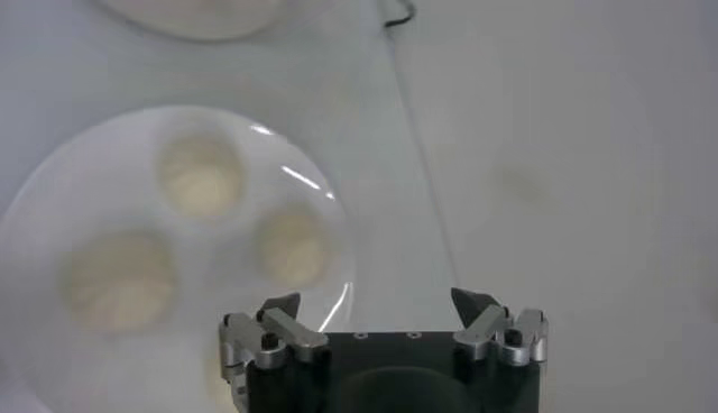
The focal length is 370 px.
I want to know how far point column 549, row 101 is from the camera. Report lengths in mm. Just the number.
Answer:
444
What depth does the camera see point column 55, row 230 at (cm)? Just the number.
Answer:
29.5
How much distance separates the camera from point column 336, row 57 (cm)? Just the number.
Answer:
54.7
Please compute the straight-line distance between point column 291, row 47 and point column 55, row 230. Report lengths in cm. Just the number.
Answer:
35.2
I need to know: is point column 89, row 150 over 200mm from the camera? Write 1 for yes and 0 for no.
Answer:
1
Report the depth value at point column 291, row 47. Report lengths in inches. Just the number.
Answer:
19.8
